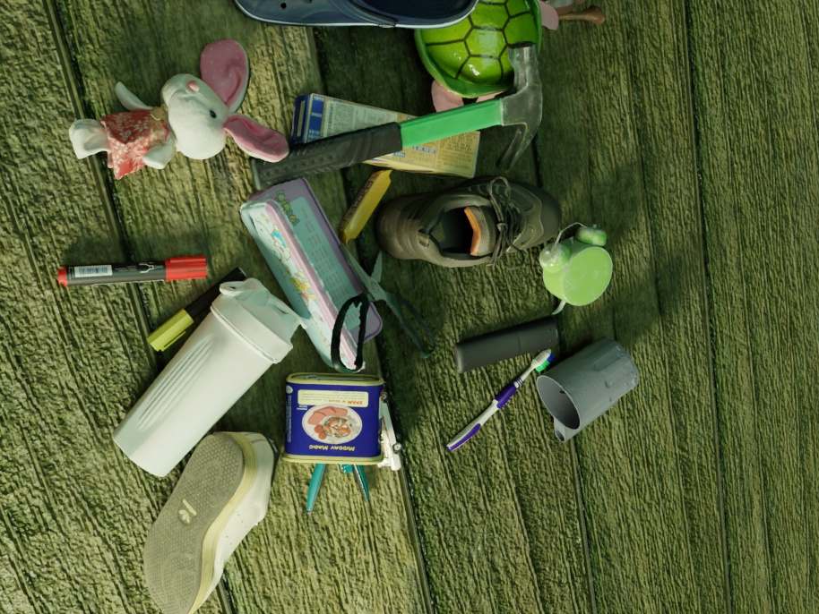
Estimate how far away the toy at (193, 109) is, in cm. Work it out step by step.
Edges: (73, 151), (249, 74)
Real size across the line of sight ~ 18.6 cm
Apparent size = sqrt((249 - 73)**2 + (151 - 74)**2) = 192 px
Focal length ~ 820 px
Depth = focal length * real size / apparent size = 820 * 18.6 / 192 = 79.4 cm
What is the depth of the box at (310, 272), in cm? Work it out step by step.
Edges: (259, 190), (354, 366)
Real size across the line of sight ~ 21.5 cm
Apparent size = sqrt((354 - 259)**2 + (366 - 190)**2) = 200 px
Depth = focal length * real size / apparent size = 820 * 21.5 / 200 = 88.2 cm
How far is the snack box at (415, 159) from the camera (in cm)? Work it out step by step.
Edges: (293, 118), (477, 159)
Real size across the line of sight ~ 20.8 cm
Apparent size = sqrt((477 - 293)**2 + (159 - 118)**2) = 189 px
Depth = focal length * real size / apparent size = 820 * 20.8 / 189 = 90.2 cm
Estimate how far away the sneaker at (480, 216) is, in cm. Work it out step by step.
Edges: (379, 245), (558, 202)
Real size across the line of sight ~ 20.7 cm
Apparent size = sqrt((558 - 379)**2 + (245 - 202)**2) = 184 px
Depth = focal length * real size / apparent size = 820 * 20.7 / 184 = 92.2 cm
